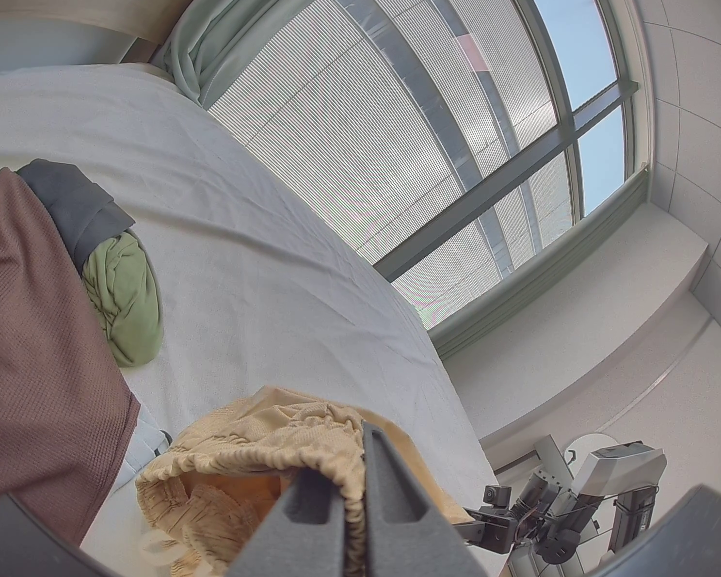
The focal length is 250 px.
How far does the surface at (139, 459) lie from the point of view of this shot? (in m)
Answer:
0.131 meters
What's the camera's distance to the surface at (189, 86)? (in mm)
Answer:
641 millimeters
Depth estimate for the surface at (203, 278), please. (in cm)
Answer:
32.6 centimeters
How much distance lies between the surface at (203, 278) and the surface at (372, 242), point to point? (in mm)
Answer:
1247 millimeters
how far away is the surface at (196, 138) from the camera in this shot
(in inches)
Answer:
21.8 inches
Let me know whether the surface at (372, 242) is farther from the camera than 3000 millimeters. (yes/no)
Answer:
no
